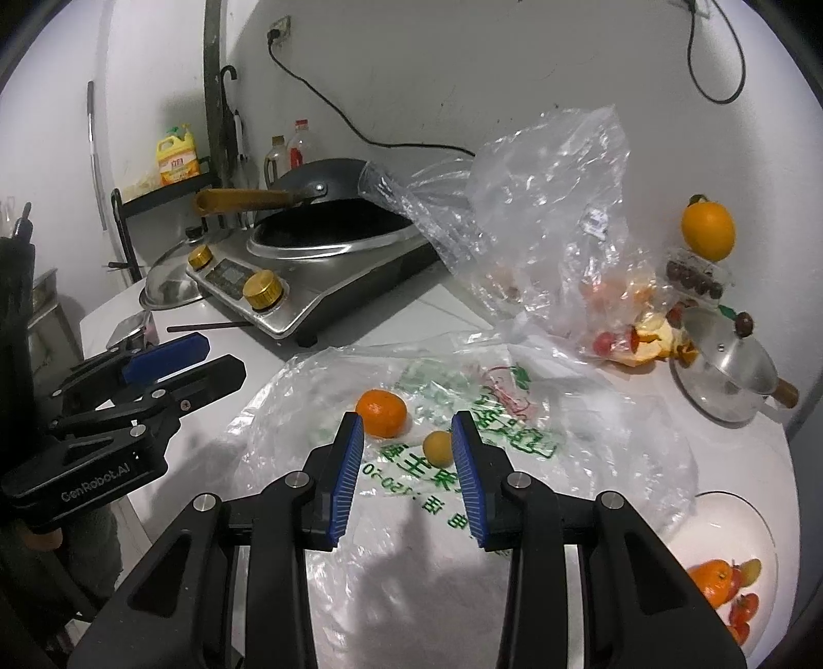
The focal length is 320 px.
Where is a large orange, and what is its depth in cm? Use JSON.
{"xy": [381, 409], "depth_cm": 23.7}
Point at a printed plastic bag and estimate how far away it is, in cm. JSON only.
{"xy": [407, 591], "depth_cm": 15.0}
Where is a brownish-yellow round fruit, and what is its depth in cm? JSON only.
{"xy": [438, 442], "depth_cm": 22.5}
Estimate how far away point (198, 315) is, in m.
0.431
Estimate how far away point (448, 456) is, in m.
0.222
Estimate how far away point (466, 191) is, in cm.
28.8
